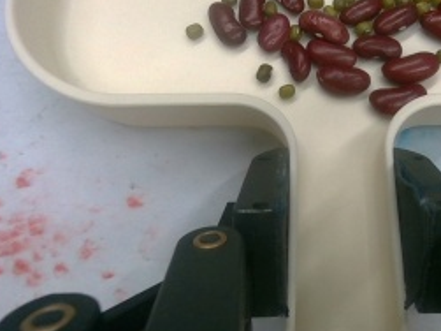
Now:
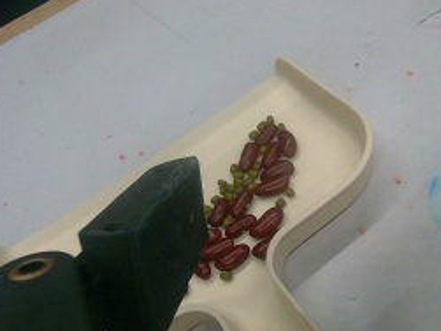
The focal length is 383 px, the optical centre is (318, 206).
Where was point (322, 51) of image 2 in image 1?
out of view
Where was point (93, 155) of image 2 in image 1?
out of view
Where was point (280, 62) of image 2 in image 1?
out of view
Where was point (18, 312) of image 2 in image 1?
on the gripper
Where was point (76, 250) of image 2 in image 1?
out of view
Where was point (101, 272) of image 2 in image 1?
on the gripper
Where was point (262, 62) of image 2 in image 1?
out of view
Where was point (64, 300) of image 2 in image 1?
on the gripper
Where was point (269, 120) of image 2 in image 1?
out of view
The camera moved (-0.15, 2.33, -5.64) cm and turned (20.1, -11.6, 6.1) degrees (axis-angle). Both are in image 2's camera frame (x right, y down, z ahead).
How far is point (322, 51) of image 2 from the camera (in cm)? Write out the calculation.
Same point in image 1: out of view, so can't triangulate
Estimated depth ≈ 23.2 cm
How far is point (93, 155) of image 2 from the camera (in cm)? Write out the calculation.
Same point in image 1: out of view, so can't triangulate
Estimated depth ≈ 22.4 cm
